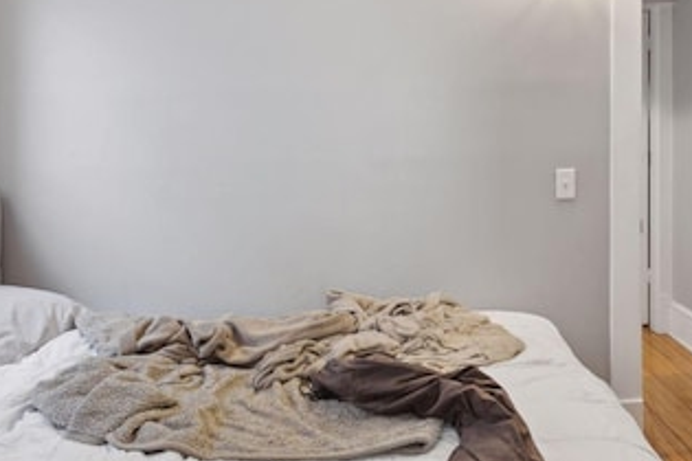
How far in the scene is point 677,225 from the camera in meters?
4.08

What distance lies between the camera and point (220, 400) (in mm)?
1666

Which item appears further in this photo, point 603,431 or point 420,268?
point 420,268

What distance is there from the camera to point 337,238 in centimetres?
264

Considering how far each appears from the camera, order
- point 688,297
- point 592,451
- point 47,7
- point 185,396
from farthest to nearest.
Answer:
1. point 688,297
2. point 47,7
3. point 185,396
4. point 592,451

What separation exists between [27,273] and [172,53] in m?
1.03

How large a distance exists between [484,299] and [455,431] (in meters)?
1.27

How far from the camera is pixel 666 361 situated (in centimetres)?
381

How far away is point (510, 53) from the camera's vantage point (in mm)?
2554

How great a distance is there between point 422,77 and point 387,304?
2.86 feet

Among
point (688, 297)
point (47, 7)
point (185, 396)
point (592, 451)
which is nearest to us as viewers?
point (592, 451)

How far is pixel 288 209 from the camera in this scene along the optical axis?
2621 mm

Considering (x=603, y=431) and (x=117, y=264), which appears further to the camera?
(x=117, y=264)

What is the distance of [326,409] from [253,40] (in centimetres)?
150

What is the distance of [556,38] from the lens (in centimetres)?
255

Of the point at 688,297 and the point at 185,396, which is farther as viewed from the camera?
the point at 688,297

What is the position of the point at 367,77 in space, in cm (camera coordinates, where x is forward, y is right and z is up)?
(255, 8, 60)

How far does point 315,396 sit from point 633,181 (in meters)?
1.62

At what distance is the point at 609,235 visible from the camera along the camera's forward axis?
2.65 metres

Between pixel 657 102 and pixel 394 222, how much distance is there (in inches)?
94.2

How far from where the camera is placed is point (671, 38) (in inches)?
158

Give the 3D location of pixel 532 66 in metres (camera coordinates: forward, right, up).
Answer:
(2.57, 0.72, 0.64)

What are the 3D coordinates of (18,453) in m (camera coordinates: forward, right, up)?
(1.38, -0.65, -0.43)
